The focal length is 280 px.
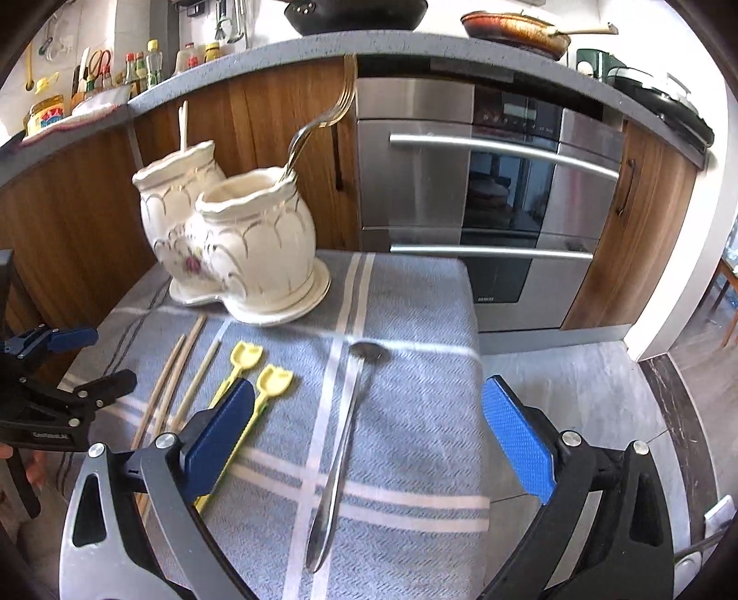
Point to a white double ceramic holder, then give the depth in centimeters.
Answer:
(239, 235), 17.2 centimeters

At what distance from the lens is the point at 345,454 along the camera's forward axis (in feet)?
0.51

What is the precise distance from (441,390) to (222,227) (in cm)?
18.7

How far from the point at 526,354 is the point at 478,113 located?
28.41 inches

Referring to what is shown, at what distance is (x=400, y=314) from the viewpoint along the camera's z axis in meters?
0.24

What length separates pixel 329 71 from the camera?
345 mm

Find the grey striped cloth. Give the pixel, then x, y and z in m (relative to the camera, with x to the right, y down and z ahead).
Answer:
(414, 369), at (0.036, 0.049, 0.201)

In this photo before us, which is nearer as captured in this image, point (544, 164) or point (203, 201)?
point (203, 201)

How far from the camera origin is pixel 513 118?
0.38m

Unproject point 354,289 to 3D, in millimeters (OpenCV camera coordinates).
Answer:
(-11, -12, 270)

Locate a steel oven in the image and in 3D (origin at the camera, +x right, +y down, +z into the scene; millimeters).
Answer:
[485, 185], at (227, -222, 473)

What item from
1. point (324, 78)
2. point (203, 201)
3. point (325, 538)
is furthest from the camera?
point (324, 78)

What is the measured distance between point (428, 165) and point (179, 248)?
0.42 m

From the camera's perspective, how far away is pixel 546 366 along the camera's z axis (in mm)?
755

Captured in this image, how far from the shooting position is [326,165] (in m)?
0.46

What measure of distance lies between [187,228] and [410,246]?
0.41 metres

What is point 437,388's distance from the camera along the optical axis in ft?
0.61

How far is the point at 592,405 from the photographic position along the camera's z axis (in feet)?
2.04

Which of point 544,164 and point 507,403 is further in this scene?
point 544,164

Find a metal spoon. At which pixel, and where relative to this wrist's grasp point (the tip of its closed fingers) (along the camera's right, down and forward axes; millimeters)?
(344, 443), offset (-14, 51, 31)

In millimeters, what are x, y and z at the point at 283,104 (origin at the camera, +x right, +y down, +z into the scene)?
(-138, -334, 381)
